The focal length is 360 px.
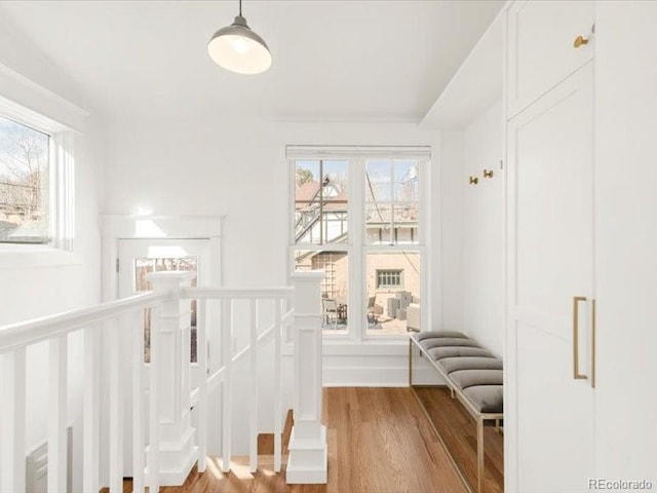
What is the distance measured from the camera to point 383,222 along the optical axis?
11.3ft

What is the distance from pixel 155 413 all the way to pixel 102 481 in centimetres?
210

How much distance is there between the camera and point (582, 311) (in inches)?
44.8

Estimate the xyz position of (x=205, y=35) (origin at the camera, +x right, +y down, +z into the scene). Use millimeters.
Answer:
(-857, -1474, 2541)

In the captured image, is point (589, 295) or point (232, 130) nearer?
point (589, 295)

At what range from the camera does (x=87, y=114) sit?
3049 mm

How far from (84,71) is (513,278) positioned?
3336 millimetres

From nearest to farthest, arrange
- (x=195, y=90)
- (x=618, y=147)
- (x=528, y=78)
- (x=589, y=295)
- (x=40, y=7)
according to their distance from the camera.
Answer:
(x=618, y=147) < (x=589, y=295) < (x=528, y=78) < (x=40, y=7) < (x=195, y=90)

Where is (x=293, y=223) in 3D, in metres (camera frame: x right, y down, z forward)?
(-0.33, -0.22, 3.41)

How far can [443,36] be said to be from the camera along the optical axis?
2.48 meters

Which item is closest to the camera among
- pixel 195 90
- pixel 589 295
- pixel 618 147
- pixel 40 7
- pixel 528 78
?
pixel 618 147

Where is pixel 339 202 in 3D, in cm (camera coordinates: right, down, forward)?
(10, -41, 344)

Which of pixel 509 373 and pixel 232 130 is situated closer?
pixel 509 373

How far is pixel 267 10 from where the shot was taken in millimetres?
2336

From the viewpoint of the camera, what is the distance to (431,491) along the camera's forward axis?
6.11ft

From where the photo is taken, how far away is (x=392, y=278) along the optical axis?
346 cm

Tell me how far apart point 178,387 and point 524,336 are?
1.58m

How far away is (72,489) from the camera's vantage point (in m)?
2.73

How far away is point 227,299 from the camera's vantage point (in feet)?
5.80

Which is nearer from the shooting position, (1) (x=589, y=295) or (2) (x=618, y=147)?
(2) (x=618, y=147)

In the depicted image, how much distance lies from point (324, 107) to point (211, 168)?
3.82 feet

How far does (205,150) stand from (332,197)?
4.06 ft

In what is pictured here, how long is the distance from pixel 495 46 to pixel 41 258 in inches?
128
